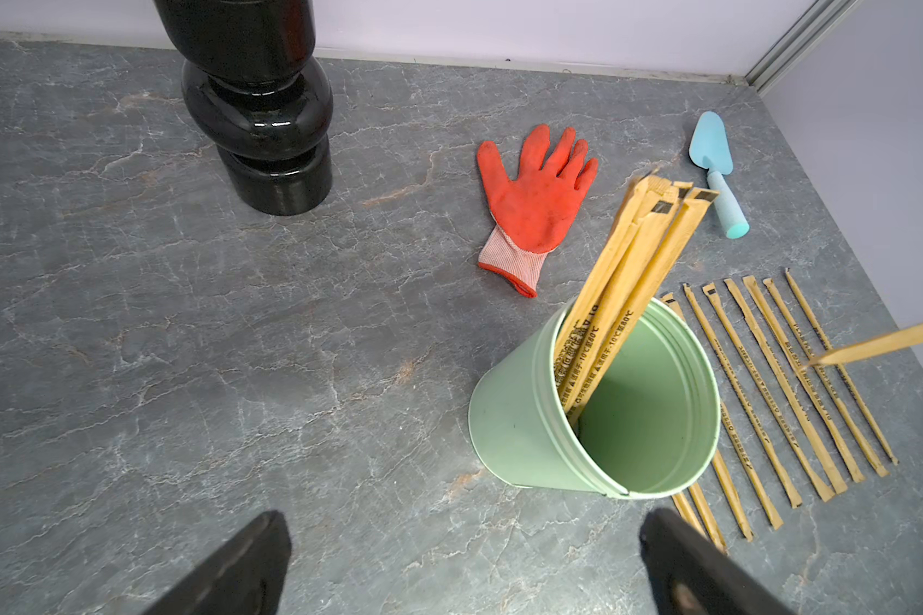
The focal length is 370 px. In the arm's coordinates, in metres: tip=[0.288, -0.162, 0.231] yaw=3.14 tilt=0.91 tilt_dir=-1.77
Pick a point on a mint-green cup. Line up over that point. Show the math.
Mint-green cup: pixel (520, 419)
Spot straight below the gripper: (389, 508)
Error right in the image ~ 0.064 m
Error up in the image ~ 0.047 m
Image right, in the arm's axes = (cos(yaw), sin(yaw)) = (cos(3.14), sin(3.14)) = (-1.000, 0.002)
Image up, in the arm's axes = (-sin(yaw), cos(yaw)) = (-0.002, -1.000)
Move = error right * image right + error up * image up = 0.064 * (-1.000, 0.002) + 0.047 * (-0.002, -1.000) = (-0.064, -0.047) m
New position = tip + move = (0.288, -0.162) + (-0.064, -0.047) = (0.224, -0.209) m
Distance to move = sqrt((-0.064)**2 + (-0.047)**2) = 0.079 m
Lined up before the move (within 0.02 m)? 0.079 >= 0.02, so no
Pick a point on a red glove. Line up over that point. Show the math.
Red glove: pixel (537, 199)
Spot straight below the gripper: (389, 508)
Error right in the image ~ 0.142 m
Error up in the image ~ 0.294 m
Image right, in the arm's axes = (cos(yaw), sin(yaw)) = (cos(3.14), sin(3.14)) = (-1.000, 0.002)
Image up, in the arm's axes = (-sin(yaw), cos(yaw)) = (-0.002, -1.000)
Move = error right * image right + error up * image up = 0.142 * (-1.000, 0.002) + 0.294 * (-0.002, -1.000) = (-0.143, -0.294) m
New position = tip + move = (0.288, -0.162) + (-0.143, -0.294) = (0.145, -0.456) m
Distance to move = sqrt((-0.143)**2 + (-0.294)**2) = 0.327 m
Lined up before the move (within 0.02 m)? 0.327 >= 0.02, so no
